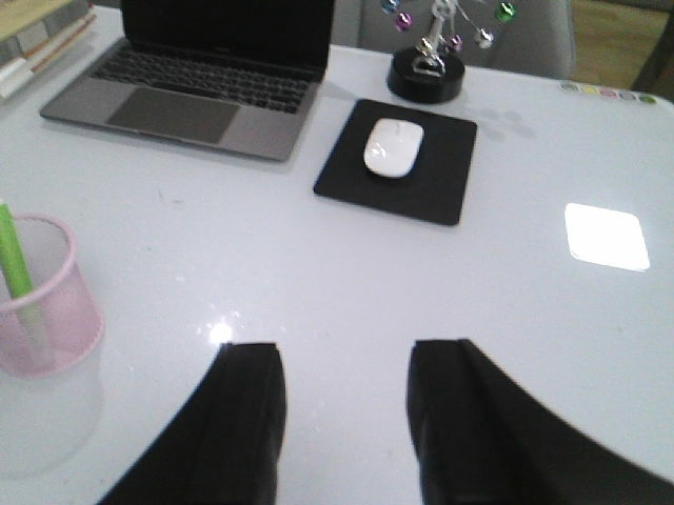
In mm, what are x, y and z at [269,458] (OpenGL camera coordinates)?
(-11, -35, -85)

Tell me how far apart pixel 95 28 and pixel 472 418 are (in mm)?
859

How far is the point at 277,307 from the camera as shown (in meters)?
0.462

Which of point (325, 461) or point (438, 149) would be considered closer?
point (325, 461)

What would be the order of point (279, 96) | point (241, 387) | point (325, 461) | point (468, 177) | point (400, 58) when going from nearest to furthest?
point (241, 387) → point (325, 461) → point (468, 177) → point (279, 96) → point (400, 58)

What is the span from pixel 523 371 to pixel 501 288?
87 mm

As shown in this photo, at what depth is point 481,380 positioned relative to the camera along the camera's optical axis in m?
0.094

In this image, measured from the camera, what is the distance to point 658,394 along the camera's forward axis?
0.434m

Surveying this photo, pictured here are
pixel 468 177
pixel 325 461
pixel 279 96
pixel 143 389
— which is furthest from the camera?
pixel 279 96

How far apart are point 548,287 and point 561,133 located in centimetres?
27.4

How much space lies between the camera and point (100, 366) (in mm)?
412

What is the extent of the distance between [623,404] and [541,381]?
0.215 ft

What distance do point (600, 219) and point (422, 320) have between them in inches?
10.18

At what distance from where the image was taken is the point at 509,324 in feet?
1.541

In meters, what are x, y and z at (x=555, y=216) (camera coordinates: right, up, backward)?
(0.244, 0.027, -0.574)

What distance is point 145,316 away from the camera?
1.467 feet

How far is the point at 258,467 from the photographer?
0.248ft

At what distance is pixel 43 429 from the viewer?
376 millimetres

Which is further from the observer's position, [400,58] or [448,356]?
[400,58]

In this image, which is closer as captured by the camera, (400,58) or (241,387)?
(241,387)

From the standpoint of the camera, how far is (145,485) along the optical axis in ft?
0.232

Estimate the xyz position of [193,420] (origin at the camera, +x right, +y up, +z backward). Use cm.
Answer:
(-2.3, -3.0, -8.6)

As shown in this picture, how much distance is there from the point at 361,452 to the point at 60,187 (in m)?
0.404
